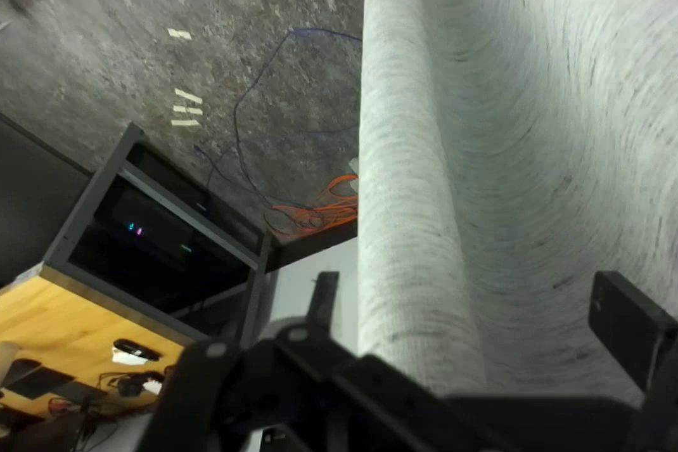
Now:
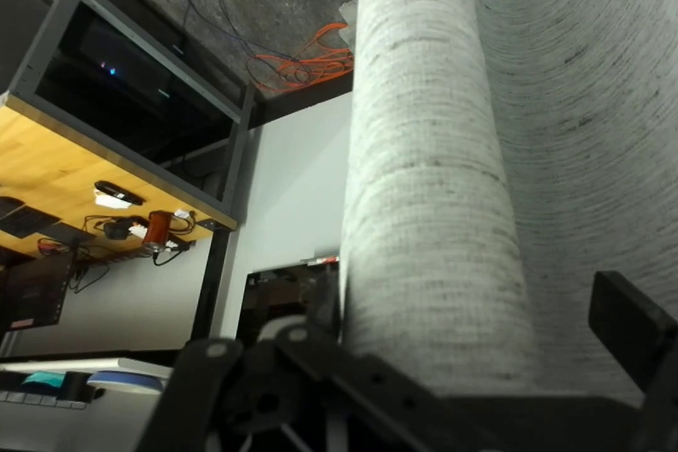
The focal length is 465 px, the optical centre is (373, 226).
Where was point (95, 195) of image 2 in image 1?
[112, 353]
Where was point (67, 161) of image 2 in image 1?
[89, 322]
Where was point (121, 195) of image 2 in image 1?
[138, 352]
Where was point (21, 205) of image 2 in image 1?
[37, 366]
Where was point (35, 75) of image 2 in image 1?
[69, 244]
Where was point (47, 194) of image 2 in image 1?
[65, 354]
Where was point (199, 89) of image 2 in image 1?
[219, 240]
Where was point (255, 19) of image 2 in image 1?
[272, 176]
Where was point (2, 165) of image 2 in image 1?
[26, 329]
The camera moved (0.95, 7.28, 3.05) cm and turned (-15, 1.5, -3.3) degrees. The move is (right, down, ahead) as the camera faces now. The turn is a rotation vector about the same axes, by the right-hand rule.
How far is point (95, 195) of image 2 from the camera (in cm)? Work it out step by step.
Same point in image 1: (112, 353)
Lens distortion: small
With the camera's turn undone = (112, 353) rotated by (15, -1.5, 3.3) degrees = (101, 214)
Disparity in y = 214 - 195 = 19 px
Pixels from centre = 214 - 226 = -12 px
Depth = (focal length × move down - pixels from centre × move ahead) / disparity = (465 × 7.28 - (-12) × 3.05) / 19 = (3385.2 - (-36.6)) / 19 = 3421.8 / 19 = 180.1 cm
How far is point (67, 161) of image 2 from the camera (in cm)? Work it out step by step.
Same point in image 1: (89, 322)
Lens distortion: small
With the camera's turn undone = (89, 322) rotated by (15, -1.5, 3.3) degrees = (75, 183)
Disparity in y = 183 - 161 = 22 px
Pixels from centre = 183 - 226 = -43 px
Depth = (focal length × move down - pixels from centre × move ahead) / disparity = (465 × 7.28 - (-43) × 3.05) / 22 = (3385.2 - (-131.15)) / 22 = 3516.35 / 22 = 159.8 cm
